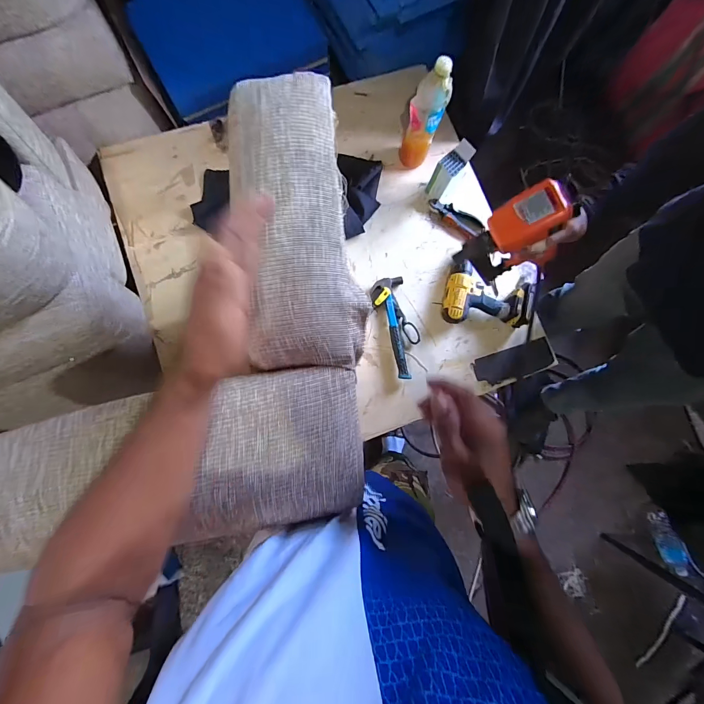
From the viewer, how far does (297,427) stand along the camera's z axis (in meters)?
0.361

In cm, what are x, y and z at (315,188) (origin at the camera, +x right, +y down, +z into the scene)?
(-4.3, -19.0, 38.5)

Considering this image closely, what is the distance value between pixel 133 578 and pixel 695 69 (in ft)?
6.581

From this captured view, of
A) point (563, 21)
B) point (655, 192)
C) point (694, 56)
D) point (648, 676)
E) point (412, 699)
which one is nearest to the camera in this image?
point (412, 699)

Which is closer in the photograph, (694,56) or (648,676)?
(694,56)

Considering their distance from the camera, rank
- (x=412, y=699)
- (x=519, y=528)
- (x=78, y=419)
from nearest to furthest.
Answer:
(x=412, y=699) → (x=519, y=528) → (x=78, y=419)

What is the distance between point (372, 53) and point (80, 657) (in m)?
1.267

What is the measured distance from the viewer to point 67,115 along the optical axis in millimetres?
767

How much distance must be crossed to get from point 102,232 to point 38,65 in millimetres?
333

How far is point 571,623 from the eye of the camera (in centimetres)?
30.6

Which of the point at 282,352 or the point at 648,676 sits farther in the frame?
the point at 648,676

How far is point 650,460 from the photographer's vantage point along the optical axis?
1367 millimetres

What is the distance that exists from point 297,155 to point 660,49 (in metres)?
1.625

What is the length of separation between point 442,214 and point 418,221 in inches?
2.68

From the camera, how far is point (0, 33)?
615mm

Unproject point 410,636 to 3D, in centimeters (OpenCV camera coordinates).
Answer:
(4.2, 20.3, 23.7)

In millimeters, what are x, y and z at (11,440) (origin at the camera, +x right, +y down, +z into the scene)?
(-349, 91, 340)

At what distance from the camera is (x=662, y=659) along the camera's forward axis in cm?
123.0

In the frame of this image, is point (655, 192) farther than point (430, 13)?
No

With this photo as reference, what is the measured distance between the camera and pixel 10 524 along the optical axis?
12.97 inches

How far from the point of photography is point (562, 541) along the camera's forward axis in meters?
1.228

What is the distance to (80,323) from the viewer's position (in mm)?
581

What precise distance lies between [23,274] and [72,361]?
22.4 cm
